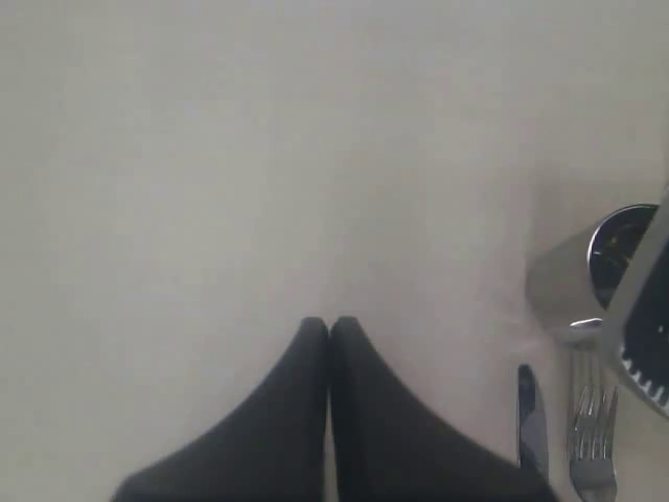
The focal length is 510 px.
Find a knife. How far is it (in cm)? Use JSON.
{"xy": [533, 439], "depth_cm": 29.9}
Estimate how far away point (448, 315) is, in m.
0.320
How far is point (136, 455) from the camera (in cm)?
29.3
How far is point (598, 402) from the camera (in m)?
0.306
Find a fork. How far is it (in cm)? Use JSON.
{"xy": [593, 420], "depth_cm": 30.2}
